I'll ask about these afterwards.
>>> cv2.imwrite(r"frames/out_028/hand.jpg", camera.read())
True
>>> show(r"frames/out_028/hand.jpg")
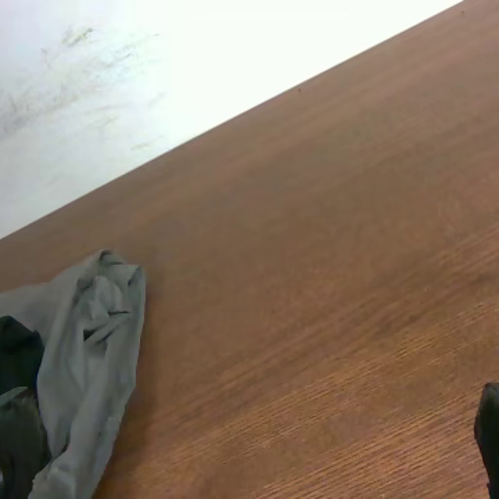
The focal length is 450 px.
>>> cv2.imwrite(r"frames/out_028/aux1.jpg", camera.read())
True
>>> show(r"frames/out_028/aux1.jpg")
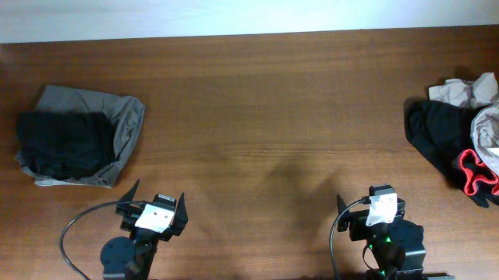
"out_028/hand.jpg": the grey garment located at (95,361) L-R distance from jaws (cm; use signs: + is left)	11
